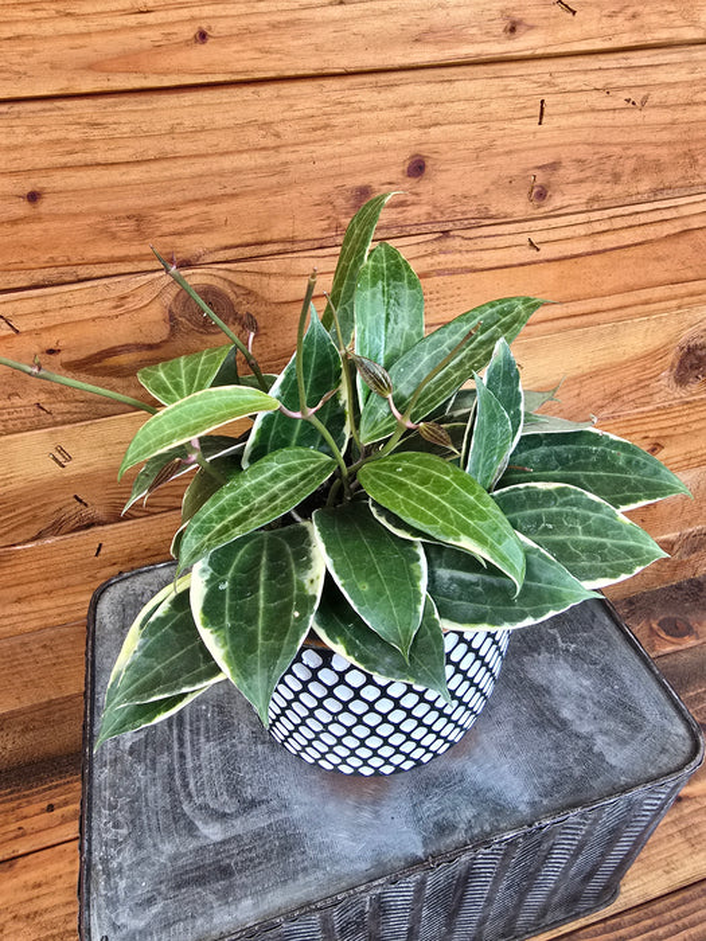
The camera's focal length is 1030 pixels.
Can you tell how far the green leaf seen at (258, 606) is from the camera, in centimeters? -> The camera is 51 centimeters from the green leaf seen at (258, 606).
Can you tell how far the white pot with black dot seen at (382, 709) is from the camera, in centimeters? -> The camera is 57 centimeters from the white pot with black dot seen at (382, 709).
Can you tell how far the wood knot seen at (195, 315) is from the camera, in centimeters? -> The camera is 73 centimeters from the wood knot seen at (195, 315).
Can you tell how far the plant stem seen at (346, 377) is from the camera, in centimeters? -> The camera is 55 centimeters from the plant stem seen at (346, 377).
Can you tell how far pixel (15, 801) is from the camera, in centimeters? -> The camera is 90 centimeters from pixel (15, 801).
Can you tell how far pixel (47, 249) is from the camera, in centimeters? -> The camera is 68 centimeters from pixel (47, 249).
